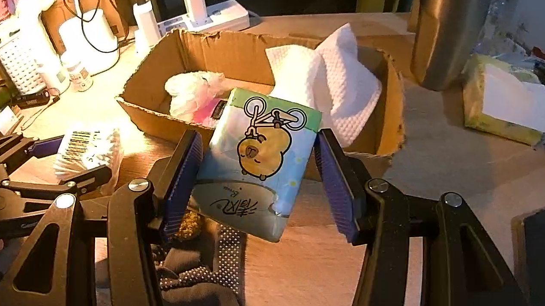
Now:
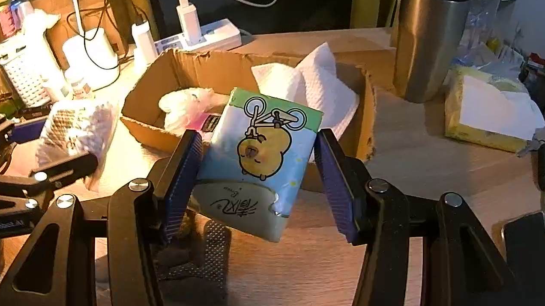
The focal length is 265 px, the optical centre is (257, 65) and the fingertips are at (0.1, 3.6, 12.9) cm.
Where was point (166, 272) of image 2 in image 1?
[177, 278]
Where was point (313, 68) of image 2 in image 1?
[335, 50]
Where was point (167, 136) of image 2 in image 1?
[173, 123]
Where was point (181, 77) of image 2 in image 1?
[188, 59]
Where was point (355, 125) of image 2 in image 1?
[378, 113]
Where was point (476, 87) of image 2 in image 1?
[497, 76]
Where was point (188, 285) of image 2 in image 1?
[201, 291]
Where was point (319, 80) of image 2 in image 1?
[342, 63]
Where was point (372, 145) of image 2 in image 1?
[404, 133]
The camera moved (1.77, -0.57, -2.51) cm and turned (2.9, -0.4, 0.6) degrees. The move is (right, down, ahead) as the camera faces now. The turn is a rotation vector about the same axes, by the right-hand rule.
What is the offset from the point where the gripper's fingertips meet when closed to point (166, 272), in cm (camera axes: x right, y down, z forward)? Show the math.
Match in image 1: (177, 278)
Lens distortion: large, but it has little effect on this depth
Corrected for the turn = (177, 278) rotated by (-2.9, 0.4, -0.6) degrees = (178, 301)
Parallax in y = 301 - 272 = 29 px
Pixels from centre = 301 - 65 = 236 px
Depth = (focal length * move down - pixels from centre * move ahead) / parallax = (265 * (-0.57) - 236 * (-2.51)) / 29 = (-151.05 - (-592.36)) / 29 = 441.31 / 29 = 15.2 cm
Right of the camera: about -7.1 cm
Down from the camera: about 16.4 cm
Offset = (right, down, depth) - fingertips = (-7.1, 16.4, 15.2) - (0.1, 3.6, 12.9) = (-7.2, 12.8, 2.3) cm
Is that point where the fingertips would close? no
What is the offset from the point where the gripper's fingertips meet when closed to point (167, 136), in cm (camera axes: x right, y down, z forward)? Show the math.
Match in image 1: (173, 123)
Lens distortion: too large to triangulate
Depth: about 23.6 cm
Right of the camera: about -8.6 cm
Down from the camera: about 6.8 cm
Offset = (right, down, depth) - fingertips = (-8.6, 6.8, 23.6) - (0.1, 3.6, 12.9) = (-8.7, 3.2, 10.7) cm
Is that point where the fingertips would close? no
